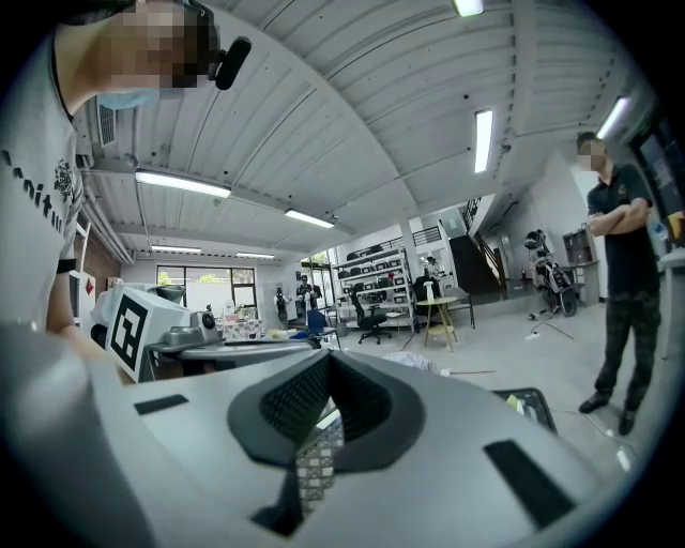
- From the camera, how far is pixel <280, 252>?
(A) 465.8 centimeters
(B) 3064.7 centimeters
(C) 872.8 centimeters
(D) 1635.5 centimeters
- (A) 465.8 centimeters
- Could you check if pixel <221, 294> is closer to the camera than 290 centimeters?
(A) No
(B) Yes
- (A) No
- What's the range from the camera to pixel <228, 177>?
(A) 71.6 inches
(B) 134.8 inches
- (A) 71.6 inches
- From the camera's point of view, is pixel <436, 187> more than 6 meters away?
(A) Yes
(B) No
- (B) No
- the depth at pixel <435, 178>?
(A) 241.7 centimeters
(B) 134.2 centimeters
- (A) 241.7 centimeters
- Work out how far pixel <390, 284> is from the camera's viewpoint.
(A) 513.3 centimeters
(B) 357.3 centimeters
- (B) 357.3 centimeters
